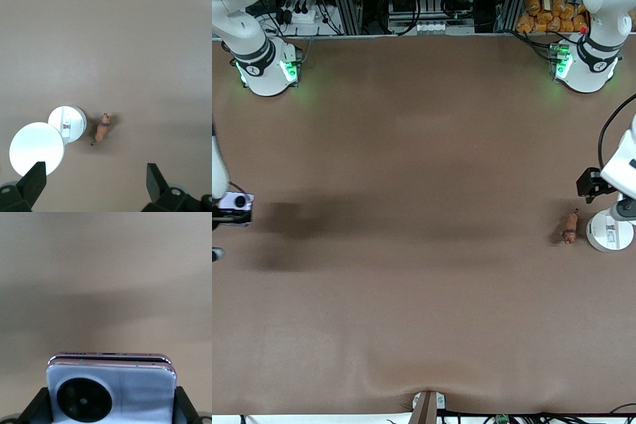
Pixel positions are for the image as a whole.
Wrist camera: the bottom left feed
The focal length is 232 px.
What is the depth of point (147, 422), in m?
0.140
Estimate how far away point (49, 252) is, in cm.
23.9
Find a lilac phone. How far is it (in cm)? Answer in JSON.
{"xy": [110, 400], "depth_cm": 13.5}
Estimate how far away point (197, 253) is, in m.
0.238
